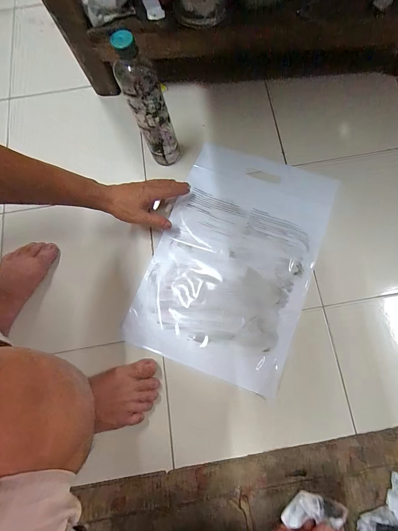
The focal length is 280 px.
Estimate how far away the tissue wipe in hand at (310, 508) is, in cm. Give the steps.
Edges: (282, 511), (348, 513)
Actual span ≈ 8.2 cm
Apparent span = √((348 − 282)² + (513 − 511)²) = 66 px
Depth = focal length × actual span / apparent span = 280 × 8.2 / 66 = 34.8 cm
